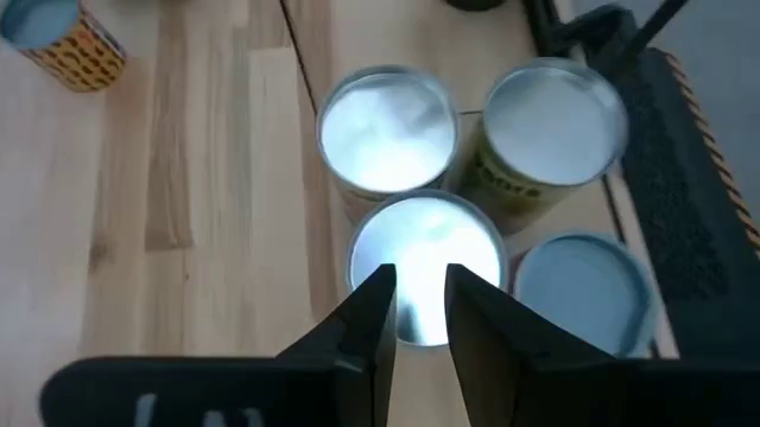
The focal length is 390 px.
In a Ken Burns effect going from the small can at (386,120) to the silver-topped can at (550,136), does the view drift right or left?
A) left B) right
B) right
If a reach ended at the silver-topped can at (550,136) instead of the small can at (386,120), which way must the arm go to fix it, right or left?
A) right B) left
B) left
